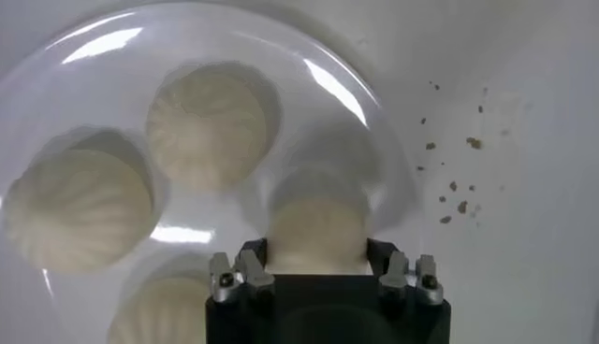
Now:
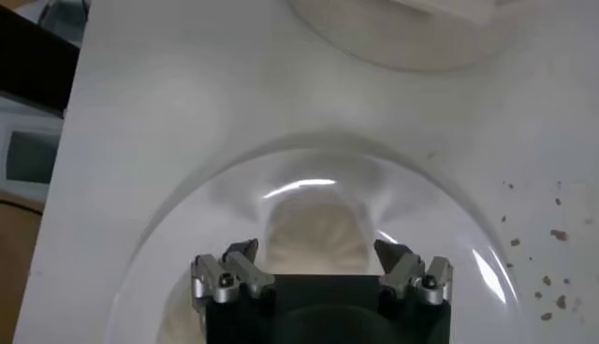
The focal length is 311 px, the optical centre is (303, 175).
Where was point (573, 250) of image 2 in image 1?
[484, 160]
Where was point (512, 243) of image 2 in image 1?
[427, 147]
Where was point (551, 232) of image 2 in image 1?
[467, 139]
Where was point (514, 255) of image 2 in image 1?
[427, 159]
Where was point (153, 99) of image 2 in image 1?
out of view
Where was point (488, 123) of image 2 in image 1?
[425, 16]
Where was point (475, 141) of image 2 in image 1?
[408, 34]
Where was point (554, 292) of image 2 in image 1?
[458, 197]
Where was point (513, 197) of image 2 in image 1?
[437, 100]
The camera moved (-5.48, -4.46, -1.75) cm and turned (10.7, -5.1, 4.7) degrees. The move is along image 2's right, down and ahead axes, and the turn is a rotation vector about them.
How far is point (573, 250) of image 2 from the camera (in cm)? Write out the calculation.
Same point in image 1: (484, 160)
Lens distortion: small
With the camera's turn undone = (484, 160) rotated by (-10.7, 5.1, -4.7) degrees = (525, 202)
Disparity in x = 525 - 573 = -48 px
Pixels from centre = 525 - 303 = 222 px
Depth = (focal length · move right - pixels from centre · move ahead) / disparity = (311 · (-5.48) - 222 · (-1.75)) / (-48) = (-1704.28 - (-388.5)) / (-48) = -1315.78 / (-48) = 27.4 cm
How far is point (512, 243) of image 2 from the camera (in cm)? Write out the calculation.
Same point in image 1: (427, 147)
Lens distortion: small
With the camera's turn undone = (427, 147) rotated by (-10.7, 5.1, -4.7) degrees = (460, 194)
Disparity in x = 460 - 512 = -52 px
Pixels from centre = 460 - 303 = 157 px
Depth = (focal length · move right - pixels from centre · move ahead) / disparity = (311 · (-5.48) - 157 · (-1.75)) / (-52) = (-1704.28 - (-274.75)) / (-52) = -1429.53 / (-52) = 27.5 cm
